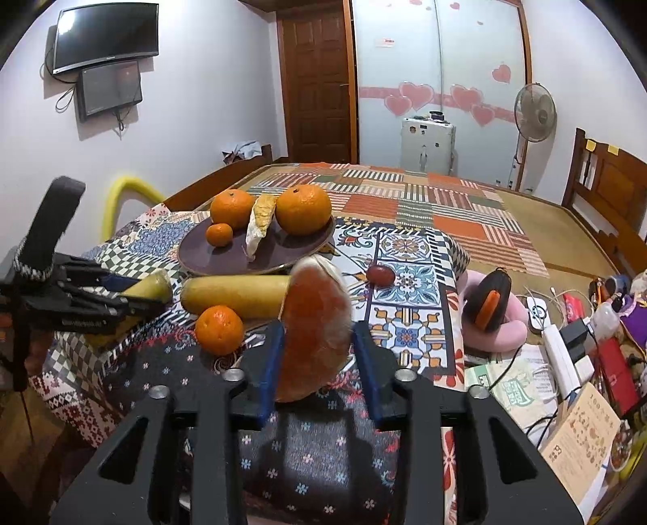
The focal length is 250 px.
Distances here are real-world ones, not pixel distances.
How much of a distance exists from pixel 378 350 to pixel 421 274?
6.85 inches

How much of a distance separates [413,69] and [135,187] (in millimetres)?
2118

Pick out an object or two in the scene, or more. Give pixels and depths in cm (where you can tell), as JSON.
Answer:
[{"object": "small red fruit", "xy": [380, 273], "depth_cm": 22.9}, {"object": "pink neck pillow", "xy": [513, 335], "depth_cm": 30.9}, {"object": "power strip", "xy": [560, 355]}, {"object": "booklet", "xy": [582, 448]}, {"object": "loose mandarin", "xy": [219, 329], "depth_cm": 15.9}]

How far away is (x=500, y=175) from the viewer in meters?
1.574

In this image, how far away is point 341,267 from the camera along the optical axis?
0.261 metres

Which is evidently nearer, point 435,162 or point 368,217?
point 368,217

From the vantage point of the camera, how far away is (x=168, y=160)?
1.317 meters

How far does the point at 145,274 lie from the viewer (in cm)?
27.5

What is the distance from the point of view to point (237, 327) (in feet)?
0.543

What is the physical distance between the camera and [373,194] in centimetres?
91.5

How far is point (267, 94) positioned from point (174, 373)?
2905 millimetres

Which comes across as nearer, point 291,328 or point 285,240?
point 291,328

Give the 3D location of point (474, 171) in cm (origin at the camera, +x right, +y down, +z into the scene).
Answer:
(131.6, -80.7, 166.3)

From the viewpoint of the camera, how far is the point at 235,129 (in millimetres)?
1921

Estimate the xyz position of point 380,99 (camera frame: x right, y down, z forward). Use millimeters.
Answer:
(525, -1364, 1642)

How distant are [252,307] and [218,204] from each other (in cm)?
18.5

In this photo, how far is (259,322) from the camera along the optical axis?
0.202 metres
